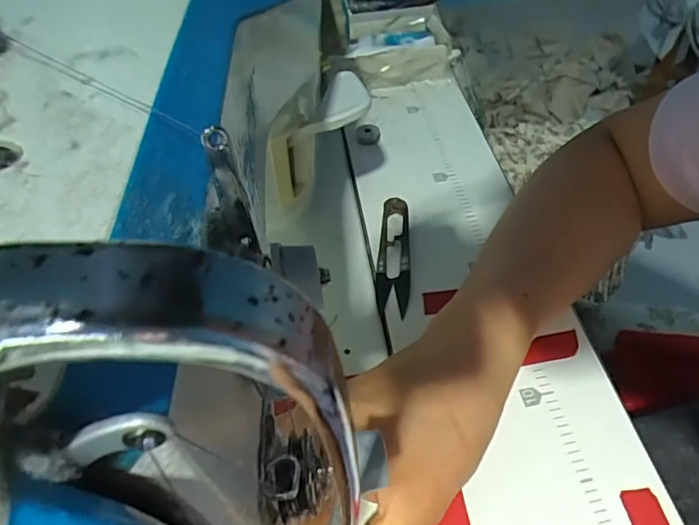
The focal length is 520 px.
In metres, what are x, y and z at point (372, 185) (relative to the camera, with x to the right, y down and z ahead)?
(0.019, -0.061, 0.416)

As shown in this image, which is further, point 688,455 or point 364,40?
point 364,40

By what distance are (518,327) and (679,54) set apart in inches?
68.71

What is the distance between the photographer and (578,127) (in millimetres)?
946

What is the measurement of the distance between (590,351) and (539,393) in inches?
1.70

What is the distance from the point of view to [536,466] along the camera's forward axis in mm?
261

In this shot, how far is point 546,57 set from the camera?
2136 mm

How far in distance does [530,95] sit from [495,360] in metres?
1.771

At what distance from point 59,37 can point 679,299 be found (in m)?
1.383

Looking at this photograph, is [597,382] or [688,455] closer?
[597,382]

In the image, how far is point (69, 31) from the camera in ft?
1.096

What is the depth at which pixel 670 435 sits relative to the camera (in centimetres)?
41.6

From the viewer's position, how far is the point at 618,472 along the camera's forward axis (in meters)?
0.254

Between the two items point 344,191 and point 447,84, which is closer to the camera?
point 344,191

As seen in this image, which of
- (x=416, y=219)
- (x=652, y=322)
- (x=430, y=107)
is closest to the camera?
(x=416, y=219)

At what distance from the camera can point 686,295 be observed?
1242 mm

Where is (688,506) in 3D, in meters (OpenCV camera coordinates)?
(0.262, 0.189, 0.381)

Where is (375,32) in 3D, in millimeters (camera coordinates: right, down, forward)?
(27, -237, 534)

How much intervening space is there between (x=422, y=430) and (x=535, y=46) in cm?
232.1

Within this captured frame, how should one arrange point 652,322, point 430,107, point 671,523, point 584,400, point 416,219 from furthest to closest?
point 652,322 → point 430,107 → point 416,219 → point 584,400 → point 671,523

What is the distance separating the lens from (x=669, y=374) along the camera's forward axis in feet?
1.715

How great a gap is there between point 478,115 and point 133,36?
30.3 centimetres

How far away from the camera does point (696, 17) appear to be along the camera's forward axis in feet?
4.182
